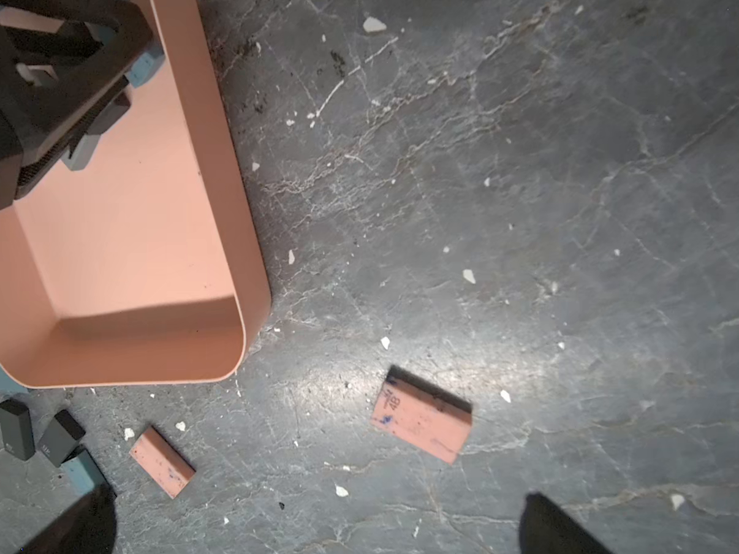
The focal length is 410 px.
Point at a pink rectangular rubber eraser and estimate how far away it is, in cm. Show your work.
Location: (414, 415)
Edge pixels: (377, 397), (465, 441)
Apparent size = sqrt((465 - 377)^2 + (441 - 397)^2) = 98 px
True size ≈ 4.7 cm
Depth = focal length * true size / apparent size = 410 * 4.7 / 98 = 19.7 cm
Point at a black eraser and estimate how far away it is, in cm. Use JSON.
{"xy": [63, 433], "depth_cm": 31.4}
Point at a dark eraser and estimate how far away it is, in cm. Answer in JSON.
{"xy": [14, 412], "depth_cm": 33.1}
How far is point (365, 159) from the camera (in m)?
0.185
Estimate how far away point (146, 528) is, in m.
0.327
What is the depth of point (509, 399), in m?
0.196
